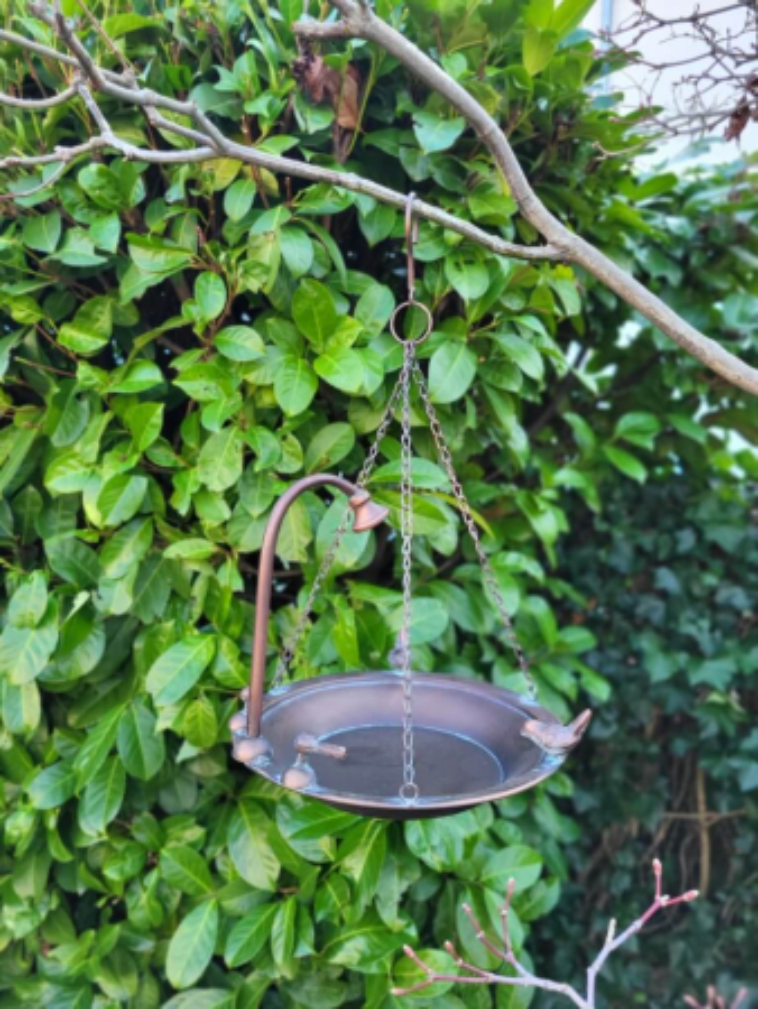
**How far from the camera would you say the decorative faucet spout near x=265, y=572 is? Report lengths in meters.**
Approximately 1.094 m.

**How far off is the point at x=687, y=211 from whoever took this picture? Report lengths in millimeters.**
1824 mm or so.

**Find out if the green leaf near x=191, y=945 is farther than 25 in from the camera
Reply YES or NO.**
YES.

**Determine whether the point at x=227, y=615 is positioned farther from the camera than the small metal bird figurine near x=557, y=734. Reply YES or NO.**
YES.

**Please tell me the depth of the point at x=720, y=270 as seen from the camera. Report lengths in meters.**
It's about 1.807 m away.

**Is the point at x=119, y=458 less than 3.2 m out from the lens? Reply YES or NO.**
YES.

